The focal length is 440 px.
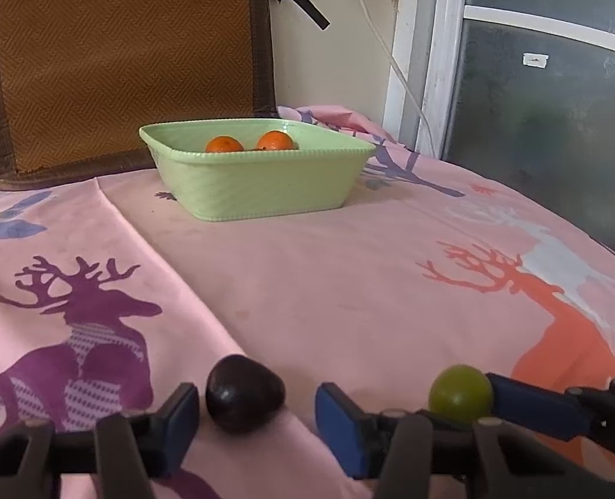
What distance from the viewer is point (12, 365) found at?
0.151 m

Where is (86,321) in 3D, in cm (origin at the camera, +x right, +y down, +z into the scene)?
(-10.6, 3.3, 19.0)

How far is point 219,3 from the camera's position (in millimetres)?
494

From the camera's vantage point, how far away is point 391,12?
0.680 meters

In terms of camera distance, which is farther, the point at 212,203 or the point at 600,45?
the point at 600,45

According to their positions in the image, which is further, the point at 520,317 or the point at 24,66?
the point at 24,66

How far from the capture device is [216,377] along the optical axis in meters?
0.149

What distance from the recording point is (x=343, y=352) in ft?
0.659

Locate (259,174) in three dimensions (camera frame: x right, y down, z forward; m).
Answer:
(-0.033, -0.053, 0.302)

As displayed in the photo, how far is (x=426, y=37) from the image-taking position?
0.679 m

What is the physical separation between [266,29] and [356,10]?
0.190 metres

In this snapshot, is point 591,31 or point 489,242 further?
point 591,31

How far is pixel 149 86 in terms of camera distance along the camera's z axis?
491 millimetres

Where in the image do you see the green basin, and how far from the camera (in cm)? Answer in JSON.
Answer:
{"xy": [254, 182], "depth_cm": 30.5}

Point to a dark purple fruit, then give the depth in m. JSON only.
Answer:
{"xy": [245, 392], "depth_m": 0.144}

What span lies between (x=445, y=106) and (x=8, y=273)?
656 mm

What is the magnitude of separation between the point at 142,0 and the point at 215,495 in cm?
52.4

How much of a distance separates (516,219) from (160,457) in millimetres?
414

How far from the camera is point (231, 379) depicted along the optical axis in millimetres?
147

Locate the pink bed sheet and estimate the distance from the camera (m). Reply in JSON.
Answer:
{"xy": [313, 276], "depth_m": 0.258}
